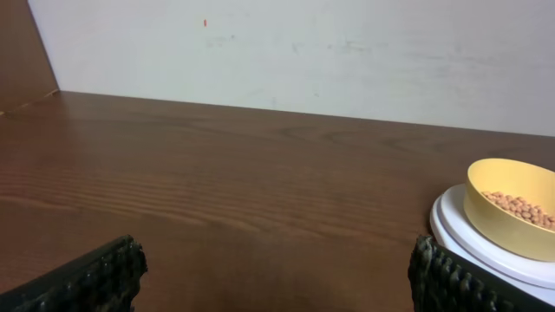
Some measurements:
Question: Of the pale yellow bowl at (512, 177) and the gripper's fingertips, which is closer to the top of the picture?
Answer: The pale yellow bowl at (512, 177) is closer to the top edge than the gripper's fingertips.

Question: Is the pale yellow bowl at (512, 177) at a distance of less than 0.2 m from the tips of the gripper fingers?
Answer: No.

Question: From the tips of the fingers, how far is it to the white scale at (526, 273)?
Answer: That's about 27.9 cm.

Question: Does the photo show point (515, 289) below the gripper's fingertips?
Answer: Yes.

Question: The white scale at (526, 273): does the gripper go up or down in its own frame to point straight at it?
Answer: In the gripper's own frame, pointing straight at the white scale at (526, 273) requires the gripper to move down.

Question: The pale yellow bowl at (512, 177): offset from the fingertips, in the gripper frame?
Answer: Shift 26.8 cm to the right, 9.1 cm down and 20.8 cm forward.

